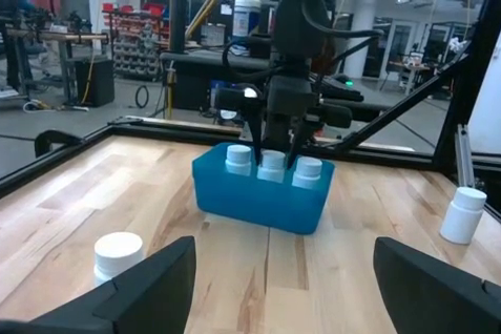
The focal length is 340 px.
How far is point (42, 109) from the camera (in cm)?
330.2
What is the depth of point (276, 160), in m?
0.497
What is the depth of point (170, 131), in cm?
78.2
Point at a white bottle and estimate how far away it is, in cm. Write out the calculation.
Location: (461, 216)
Edge pixels: (452, 242), (473, 189)
Apparent span = √((473 - 452)² + (242 - 189)²) = 57 px
Real span ≈ 8.2 cm
Depth = focal length × real span / apparent span = 340 × 8.2 / 57 = 48.9 cm
